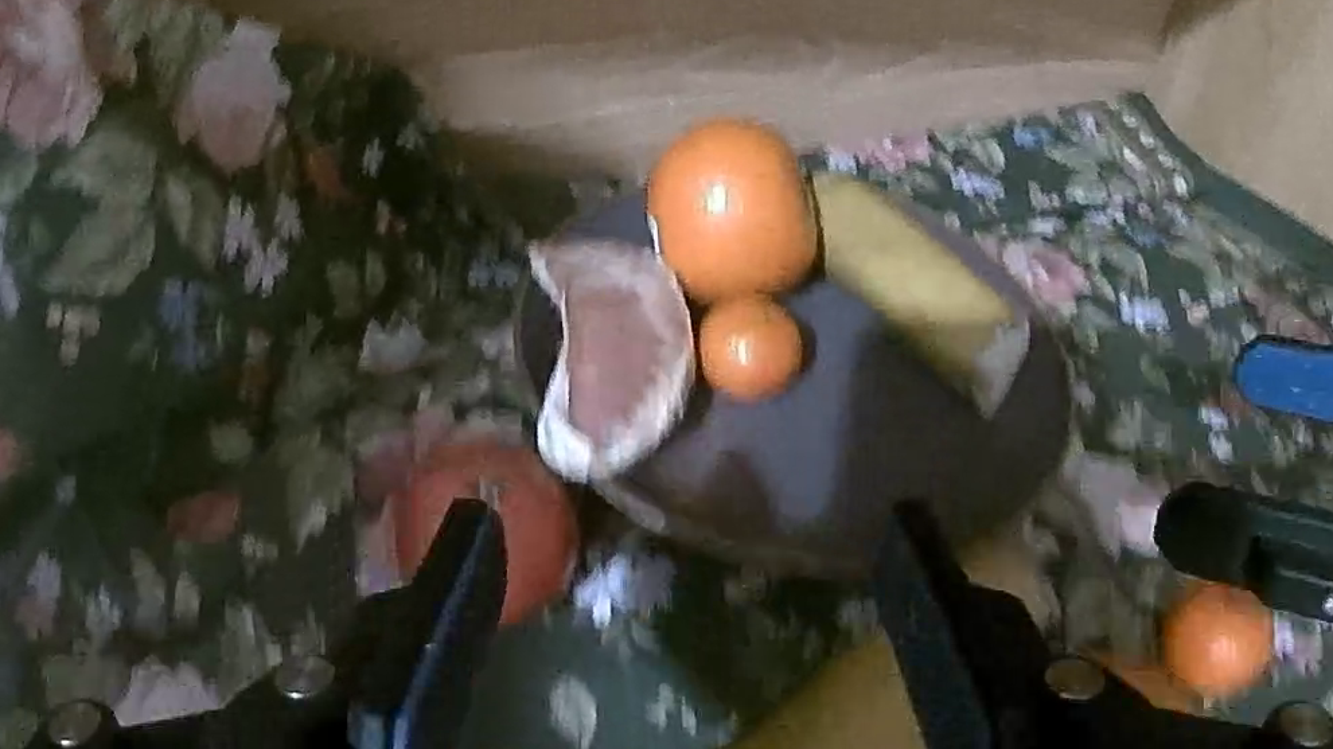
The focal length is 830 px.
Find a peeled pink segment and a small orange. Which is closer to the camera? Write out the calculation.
Peeled pink segment: pixel (615, 366), depth ~ 23.5 cm
Small orange: pixel (1215, 639), depth ~ 18.2 cm
Comparison: 18.2 < 23.5
Closer: small orange
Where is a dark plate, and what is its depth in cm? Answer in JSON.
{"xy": [826, 490], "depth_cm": 24.3}
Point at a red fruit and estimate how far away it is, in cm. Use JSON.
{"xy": [537, 529], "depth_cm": 19.2}
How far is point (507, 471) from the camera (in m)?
0.196
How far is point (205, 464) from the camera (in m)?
0.217
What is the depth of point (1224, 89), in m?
0.410
